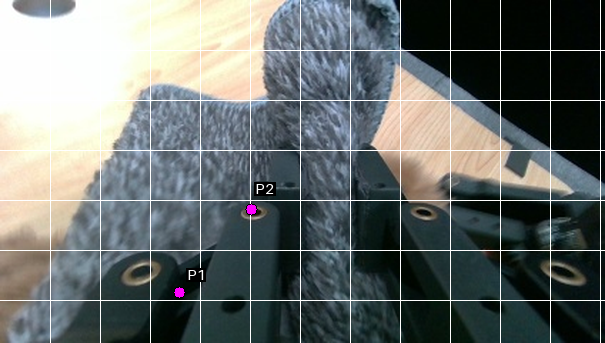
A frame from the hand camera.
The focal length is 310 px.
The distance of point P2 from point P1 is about 2.5 cm.
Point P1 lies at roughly 6.4 cm from the camera.
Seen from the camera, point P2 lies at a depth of 7.9 cm.
